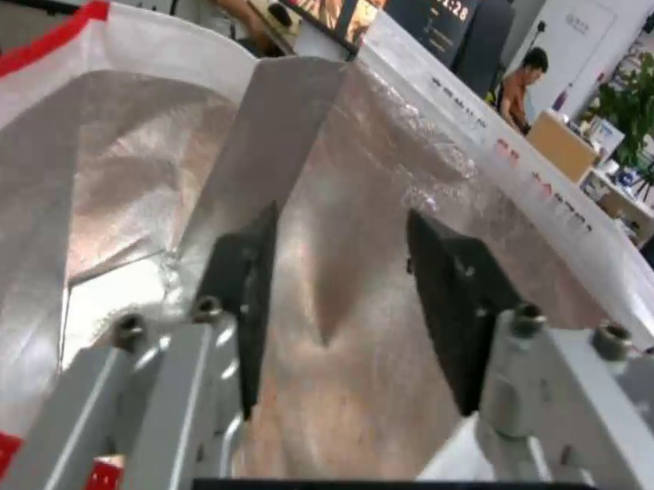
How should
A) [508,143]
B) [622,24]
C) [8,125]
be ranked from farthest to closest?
1. [622,24]
2. [508,143]
3. [8,125]

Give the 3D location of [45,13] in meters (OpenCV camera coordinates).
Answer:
(-1.747, -1.078, 2.209)

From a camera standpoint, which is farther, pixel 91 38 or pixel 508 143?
pixel 508 143

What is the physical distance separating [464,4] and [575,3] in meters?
4.179

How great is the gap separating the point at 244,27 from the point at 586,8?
4371mm

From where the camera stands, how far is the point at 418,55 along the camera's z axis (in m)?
0.270

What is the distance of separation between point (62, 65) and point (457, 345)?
191mm

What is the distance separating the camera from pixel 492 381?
0.087 meters

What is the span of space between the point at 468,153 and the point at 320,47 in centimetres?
112.2

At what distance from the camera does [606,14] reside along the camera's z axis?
4143 millimetres

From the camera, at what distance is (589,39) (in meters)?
4.254

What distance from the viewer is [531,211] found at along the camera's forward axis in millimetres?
264

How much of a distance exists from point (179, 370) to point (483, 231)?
258 millimetres

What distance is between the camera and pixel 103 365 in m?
0.069

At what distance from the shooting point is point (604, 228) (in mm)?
227

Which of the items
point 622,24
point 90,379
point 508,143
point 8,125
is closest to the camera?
point 90,379

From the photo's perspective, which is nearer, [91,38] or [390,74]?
[91,38]

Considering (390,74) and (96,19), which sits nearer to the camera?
(96,19)

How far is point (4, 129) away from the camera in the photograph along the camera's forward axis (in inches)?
5.98

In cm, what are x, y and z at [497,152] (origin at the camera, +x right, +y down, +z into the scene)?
(12.1, -5.0, 27.1)

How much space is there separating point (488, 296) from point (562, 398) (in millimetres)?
24

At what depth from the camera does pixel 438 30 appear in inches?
48.65

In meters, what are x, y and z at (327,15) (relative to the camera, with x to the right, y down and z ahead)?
(0.000, -0.575, 1.237)
